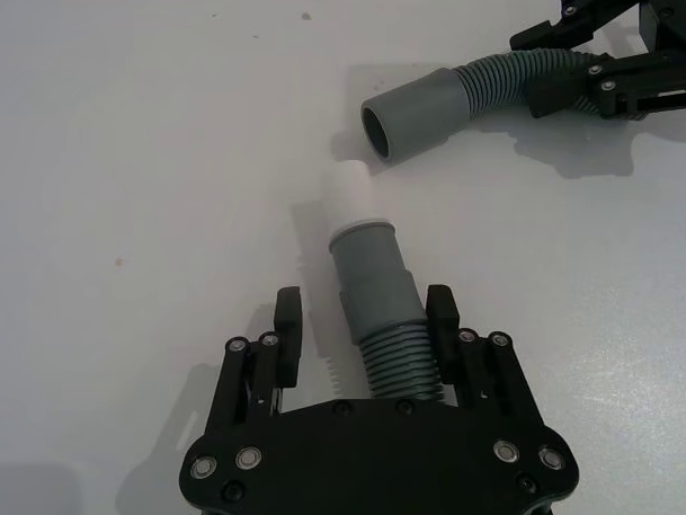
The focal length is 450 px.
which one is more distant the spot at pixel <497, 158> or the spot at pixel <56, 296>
spot at pixel <497, 158>

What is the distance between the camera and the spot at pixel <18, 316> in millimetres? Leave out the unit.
134

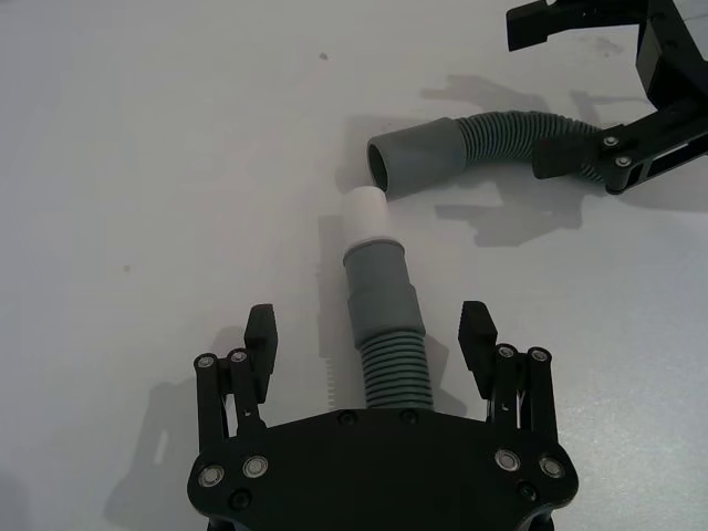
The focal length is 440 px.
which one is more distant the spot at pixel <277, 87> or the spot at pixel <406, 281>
spot at pixel <277, 87>

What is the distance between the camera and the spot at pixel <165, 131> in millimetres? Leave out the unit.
181

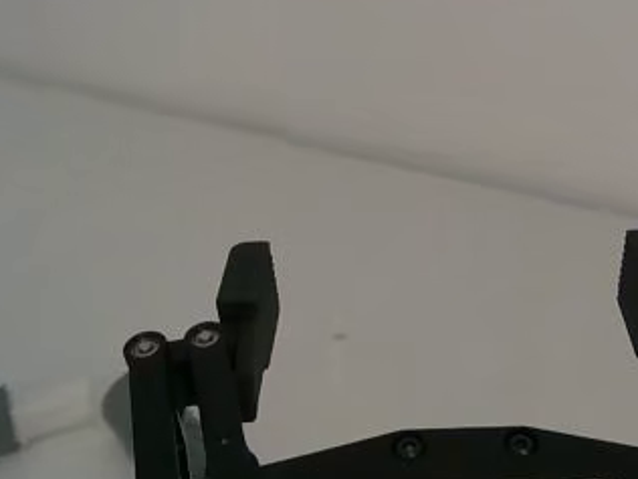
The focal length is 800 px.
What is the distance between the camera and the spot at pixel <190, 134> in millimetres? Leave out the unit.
500

